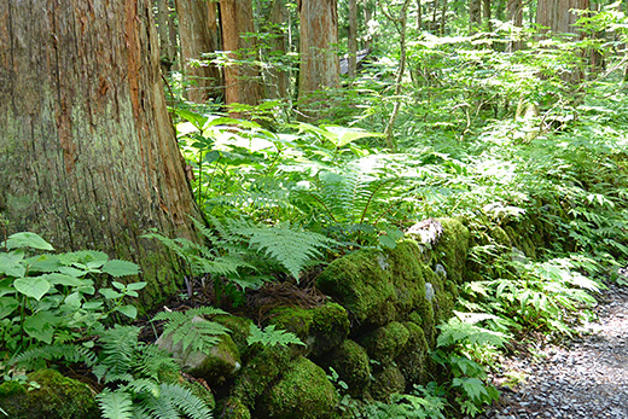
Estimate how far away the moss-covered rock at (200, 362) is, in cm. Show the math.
Edge pixels: (158, 349), (238, 349)
Actual span ~ 36.2 cm
Apparent span = 238 - 158 = 80 px
Focal length ~ 500 px
Depth = focal length * actual span / apparent span = 500 * 36.2 / 80 = 226.2 cm
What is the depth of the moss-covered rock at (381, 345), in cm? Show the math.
Edge pixels: (366, 351), (409, 333)
Actual span ~ 32.3 cm
Apparent span = sqrt((409 - 366)**2 + (351 - 333)**2) = 47 px
Depth = focal length * actual span / apparent span = 500 * 32.3 / 47 = 343.6 cm
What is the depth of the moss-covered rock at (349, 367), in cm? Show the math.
Edge pixels: (337, 346), (367, 386)
Actual span ~ 31.3 cm
Apparent span = sqrt((367 - 337)**2 + (386 - 346)**2) = 50 px
Depth = focal length * actual span / apparent span = 500 * 31.3 / 50 = 313.0 cm
